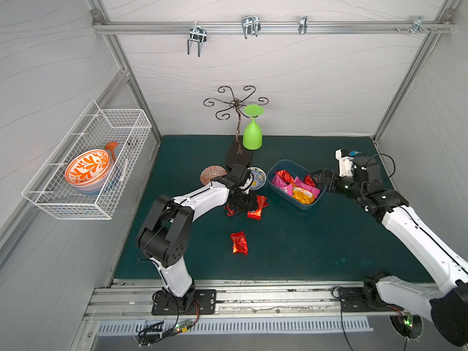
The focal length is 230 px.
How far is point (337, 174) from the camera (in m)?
0.707
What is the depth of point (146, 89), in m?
1.041
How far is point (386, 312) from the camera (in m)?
0.729
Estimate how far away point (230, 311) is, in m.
0.741
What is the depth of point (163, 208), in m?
0.496
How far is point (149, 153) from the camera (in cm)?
120.2
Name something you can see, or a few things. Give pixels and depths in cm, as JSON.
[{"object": "red tea bag front", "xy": [239, 244], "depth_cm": 85.4}, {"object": "dark cup stand with rod", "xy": [239, 156], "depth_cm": 114.0}, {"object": "green plastic goblet", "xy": [252, 134], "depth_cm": 91.9}, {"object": "orange spoon in basket", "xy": [111, 145], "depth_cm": 75.3}, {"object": "orange white bowl in basket", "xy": [88, 171], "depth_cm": 65.1}]
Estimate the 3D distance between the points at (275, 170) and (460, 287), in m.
0.729
